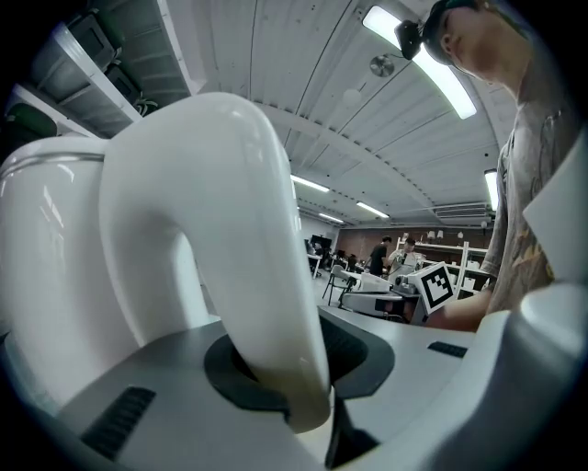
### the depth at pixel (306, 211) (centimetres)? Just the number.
447.6

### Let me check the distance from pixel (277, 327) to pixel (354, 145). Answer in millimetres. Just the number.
2737

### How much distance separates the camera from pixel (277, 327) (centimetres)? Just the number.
4.3

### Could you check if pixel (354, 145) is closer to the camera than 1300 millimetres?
no

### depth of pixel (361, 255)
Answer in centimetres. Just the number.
454.6

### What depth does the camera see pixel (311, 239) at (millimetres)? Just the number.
4816

